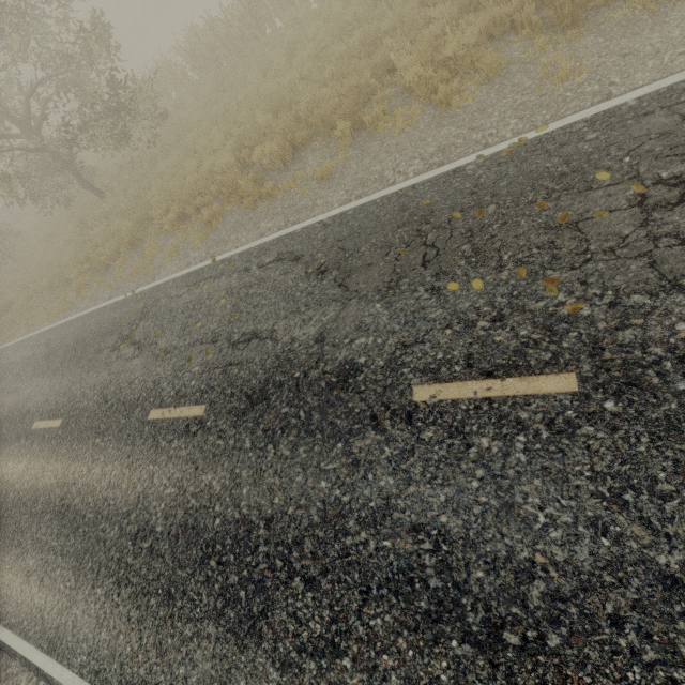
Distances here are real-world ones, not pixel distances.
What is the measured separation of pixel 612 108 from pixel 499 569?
17.5 feet

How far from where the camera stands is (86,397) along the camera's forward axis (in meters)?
7.82

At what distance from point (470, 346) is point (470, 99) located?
4727mm

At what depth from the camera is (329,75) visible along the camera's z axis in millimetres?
8688

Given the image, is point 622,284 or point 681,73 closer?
point 622,284

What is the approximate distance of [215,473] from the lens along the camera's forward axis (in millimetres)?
4770

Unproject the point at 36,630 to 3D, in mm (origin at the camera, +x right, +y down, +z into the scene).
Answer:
(-4813, 4543, 5395)

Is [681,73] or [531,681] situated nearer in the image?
[531,681]

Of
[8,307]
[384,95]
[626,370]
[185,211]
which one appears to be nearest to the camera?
[626,370]

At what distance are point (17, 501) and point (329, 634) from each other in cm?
808

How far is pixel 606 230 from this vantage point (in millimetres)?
3500

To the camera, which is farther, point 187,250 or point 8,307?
point 8,307

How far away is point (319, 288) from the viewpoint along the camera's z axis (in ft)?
17.7

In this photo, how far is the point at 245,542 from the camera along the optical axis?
4.07 metres

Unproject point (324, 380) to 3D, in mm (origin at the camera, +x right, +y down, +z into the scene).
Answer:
(-231, 498, 4488)

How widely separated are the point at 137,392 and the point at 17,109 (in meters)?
16.8

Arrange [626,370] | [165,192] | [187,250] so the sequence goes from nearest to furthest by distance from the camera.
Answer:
[626,370]
[187,250]
[165,192]

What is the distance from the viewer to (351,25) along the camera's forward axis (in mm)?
10125

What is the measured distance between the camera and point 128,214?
13383 mm

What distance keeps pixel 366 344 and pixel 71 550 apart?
20.1ft

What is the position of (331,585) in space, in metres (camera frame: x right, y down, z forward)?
(-0.11, 2.40, 3.37)
